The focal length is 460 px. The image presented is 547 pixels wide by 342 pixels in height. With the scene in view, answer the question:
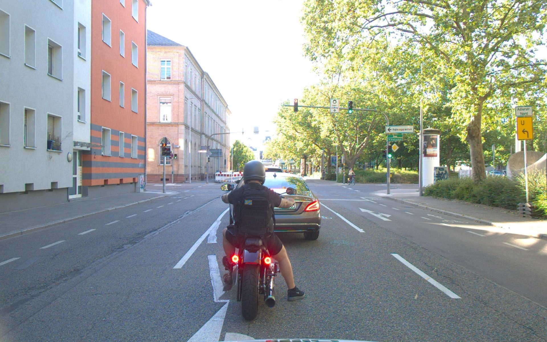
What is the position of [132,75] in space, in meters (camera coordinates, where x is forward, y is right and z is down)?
(28.24, -8.92, -5.45)

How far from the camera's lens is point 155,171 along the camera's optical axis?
48116mm

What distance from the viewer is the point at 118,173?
84.3 ft

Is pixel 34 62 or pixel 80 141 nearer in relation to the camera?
pixel 34 62

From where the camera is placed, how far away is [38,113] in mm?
16671

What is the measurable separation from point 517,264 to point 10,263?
8618mm

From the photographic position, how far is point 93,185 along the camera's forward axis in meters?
22.0

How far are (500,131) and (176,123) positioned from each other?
111 ft

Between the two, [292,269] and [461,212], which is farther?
[461,212]

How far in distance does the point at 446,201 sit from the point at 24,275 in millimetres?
18622

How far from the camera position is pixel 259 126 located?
171 feet

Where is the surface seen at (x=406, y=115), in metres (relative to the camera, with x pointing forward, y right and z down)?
(50.16, 14.00, -5.43)

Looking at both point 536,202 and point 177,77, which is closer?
point 536,202

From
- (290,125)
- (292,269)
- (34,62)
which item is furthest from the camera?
(290,125)

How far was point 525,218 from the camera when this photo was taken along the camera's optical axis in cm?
1469

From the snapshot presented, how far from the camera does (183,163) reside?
48112 mm

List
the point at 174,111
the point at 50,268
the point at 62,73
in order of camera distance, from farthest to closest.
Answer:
the point at 174,111 → the point at 62,73 → the point at 50,268

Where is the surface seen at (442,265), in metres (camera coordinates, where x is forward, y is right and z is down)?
(7.67, 2.74, 1.54)

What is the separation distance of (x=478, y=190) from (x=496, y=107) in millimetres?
5022

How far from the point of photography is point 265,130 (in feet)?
170

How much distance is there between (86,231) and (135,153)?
18242 millimetres

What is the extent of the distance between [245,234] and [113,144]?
71.3 ft

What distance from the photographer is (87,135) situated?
21443 millimetres
